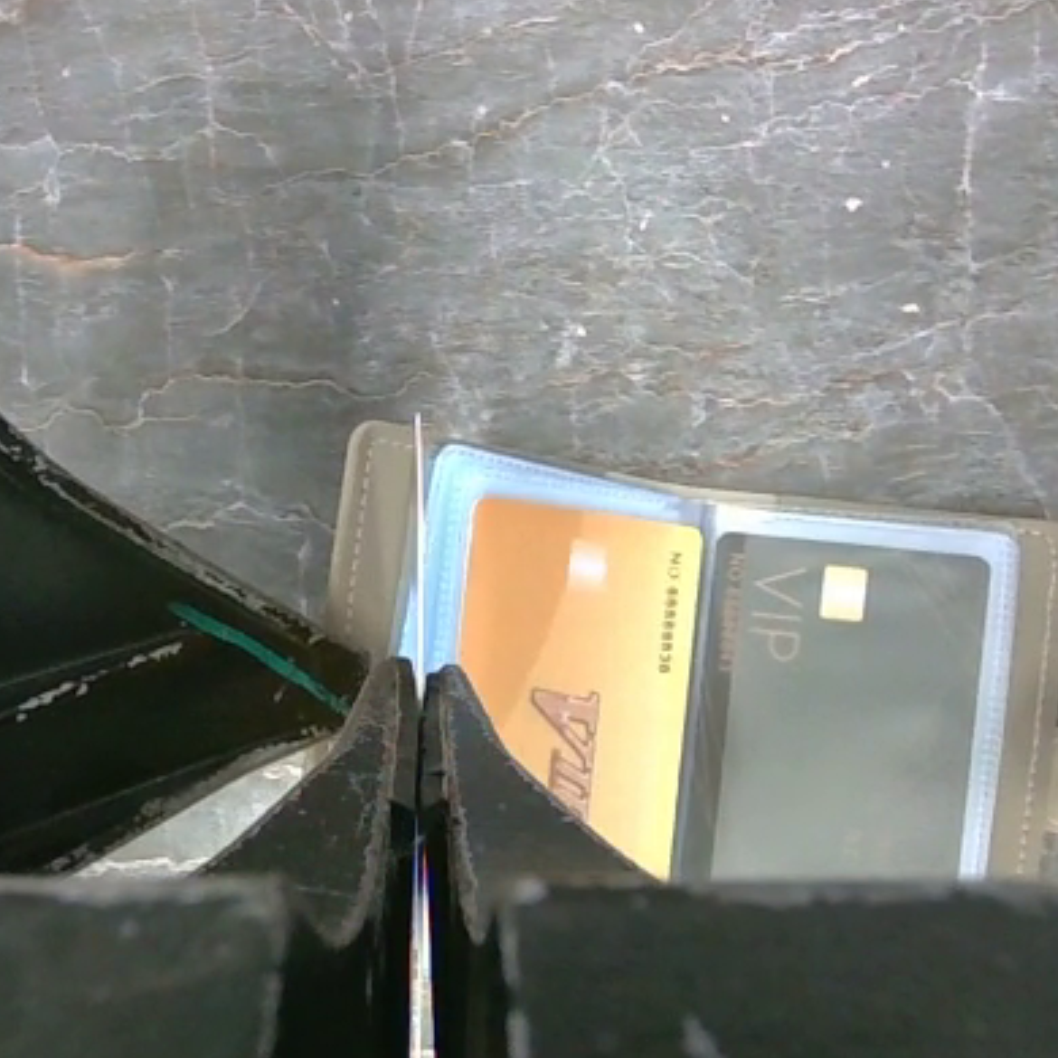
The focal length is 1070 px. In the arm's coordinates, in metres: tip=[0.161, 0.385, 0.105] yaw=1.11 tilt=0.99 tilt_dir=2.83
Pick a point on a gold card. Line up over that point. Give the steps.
Gold card: at (581, 598)
Where the gripper would land: (499, 681)
Gap right in the picture ≈ 0.017 m
Gap up in the picture ≈ 0.017 m
Picture right, in the arm's axes = (cos(yaw), sin(yaw)) = (cos(1.11), sin(1.11)) = (0.445, 0.896)
Picture up, in the arm's axes = (-sin(yaw), cos(yaw)) = (-0.896, 0.445)
Move = gap right · picture right + gap up · picture up = 0.017 · (0.445, 0.896) + 0.017 · (-0.896, 0.445) = (-0.008, 0.023) m
New position = tip + move = (0.161, 0.385) + (-0.008, 0.023) = (0.153, 0.408) m
Distance to move = √((-0.008)² + 0.023²) = 0.024 m
Already lined up (within 0.02 m)? 0.024 ≥ 0.02, so no
